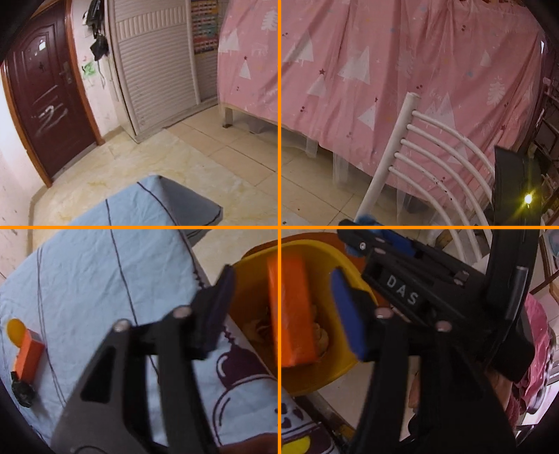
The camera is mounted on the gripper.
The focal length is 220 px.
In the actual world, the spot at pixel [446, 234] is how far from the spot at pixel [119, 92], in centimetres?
270.1 cm
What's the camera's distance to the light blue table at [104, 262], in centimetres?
17.7 cm
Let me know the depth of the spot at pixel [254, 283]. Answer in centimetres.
36.4 cm
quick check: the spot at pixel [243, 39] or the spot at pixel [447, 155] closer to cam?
the spot at pixel [447, 155]
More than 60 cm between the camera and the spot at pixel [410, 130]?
nope
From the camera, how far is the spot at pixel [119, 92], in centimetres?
119.9 cm
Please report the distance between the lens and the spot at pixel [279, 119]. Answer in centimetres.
132.8 cm
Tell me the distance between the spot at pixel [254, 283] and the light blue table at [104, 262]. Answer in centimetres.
24.8 cm
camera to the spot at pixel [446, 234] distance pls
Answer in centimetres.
103.4 cm
